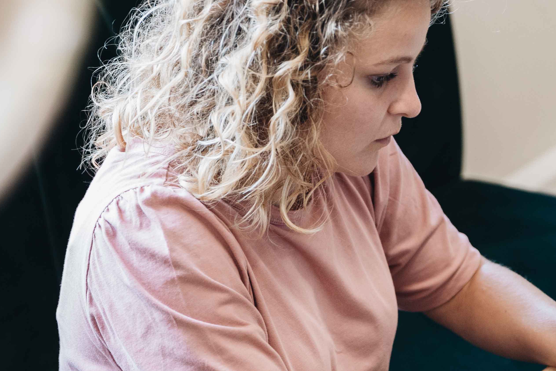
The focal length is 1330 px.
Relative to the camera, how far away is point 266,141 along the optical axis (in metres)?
1.12

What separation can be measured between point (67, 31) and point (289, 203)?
614 mm

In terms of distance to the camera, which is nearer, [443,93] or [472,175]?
[443,93]

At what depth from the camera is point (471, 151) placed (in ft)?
9.03

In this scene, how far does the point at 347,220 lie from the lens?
129cm

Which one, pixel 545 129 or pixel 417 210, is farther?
pixel 545 129

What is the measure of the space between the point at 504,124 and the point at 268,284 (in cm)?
173

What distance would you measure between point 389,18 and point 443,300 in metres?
0.43

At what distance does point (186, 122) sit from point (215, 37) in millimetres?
78

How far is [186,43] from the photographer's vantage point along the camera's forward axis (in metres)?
1.15

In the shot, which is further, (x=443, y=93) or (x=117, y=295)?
(x=443, y=93)

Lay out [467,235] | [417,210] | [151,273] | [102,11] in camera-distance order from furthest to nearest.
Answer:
1. [467,235]
2. [102,11]
3. [417,210]
4. [151,273]

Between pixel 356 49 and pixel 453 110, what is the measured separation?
1.18 meters

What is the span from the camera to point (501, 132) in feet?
9.24

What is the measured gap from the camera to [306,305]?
1.21m

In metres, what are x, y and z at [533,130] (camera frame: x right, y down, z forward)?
(0.56, -0.12, 2.92)

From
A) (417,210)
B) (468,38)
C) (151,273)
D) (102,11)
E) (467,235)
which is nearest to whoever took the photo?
(151,273)

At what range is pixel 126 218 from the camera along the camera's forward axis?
1106mm

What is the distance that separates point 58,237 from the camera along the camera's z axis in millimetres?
1644

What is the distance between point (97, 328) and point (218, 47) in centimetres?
26

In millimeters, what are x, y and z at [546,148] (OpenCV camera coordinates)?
(609, -85, 3002)

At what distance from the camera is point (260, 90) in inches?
43.2

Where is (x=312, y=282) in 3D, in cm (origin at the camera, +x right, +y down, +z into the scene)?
(3, 9, 123)
